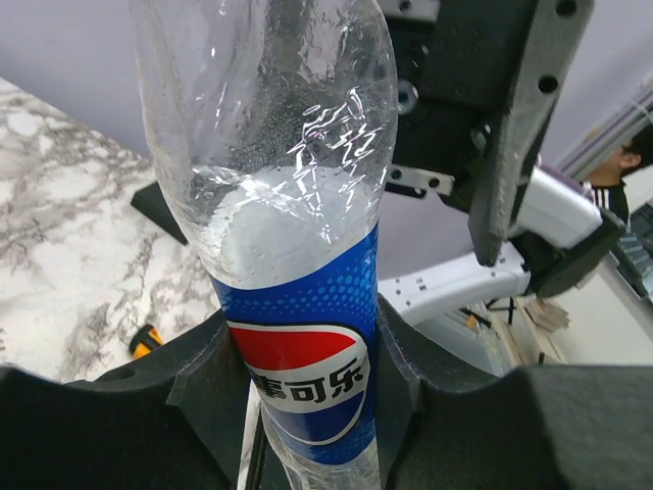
Query: depth check: the point at column 569, row 52 beyond the point at column 338, row 402?
Result: Yes
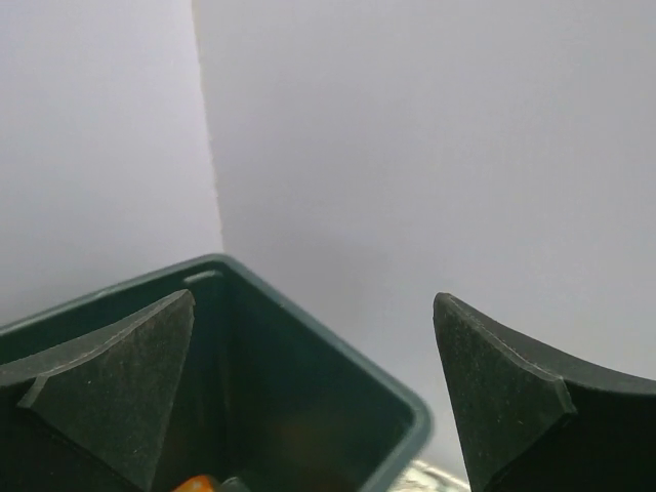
Query: depth check: the point at column 636, row 247 beyond the point at column 165, row 109?
Result: No
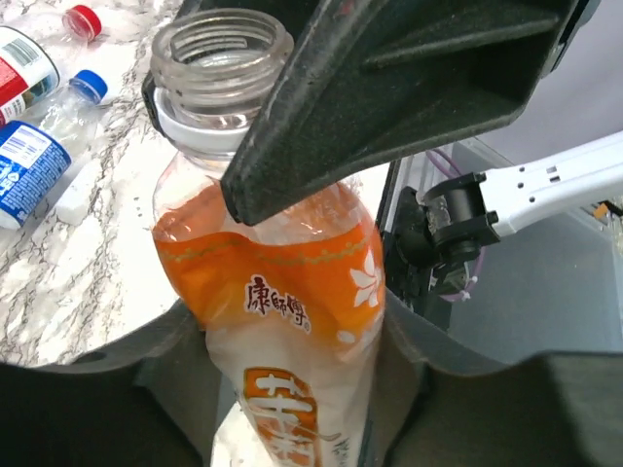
Query: depth check: the point at column 438, row 244 beyond the point at column 206, row 297?
Result: Yes
